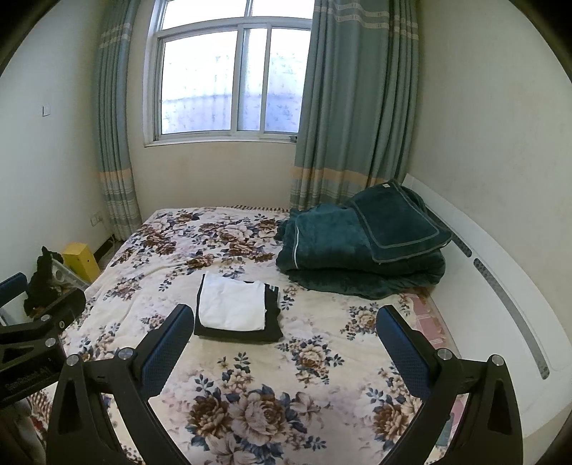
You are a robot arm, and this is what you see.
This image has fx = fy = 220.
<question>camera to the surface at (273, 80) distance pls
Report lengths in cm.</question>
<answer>Close to 132.2 cm.</answer>
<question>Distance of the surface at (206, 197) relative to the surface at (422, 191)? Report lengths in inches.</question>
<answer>Straight line: 65.2 in.</answer>
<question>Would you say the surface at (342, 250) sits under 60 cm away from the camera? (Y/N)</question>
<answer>N.</answer>
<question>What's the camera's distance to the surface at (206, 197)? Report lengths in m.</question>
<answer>The camera is 1.732 m from the surface at (206, 197).</answer>
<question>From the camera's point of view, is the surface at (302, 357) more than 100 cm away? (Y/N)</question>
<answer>N.</answer>
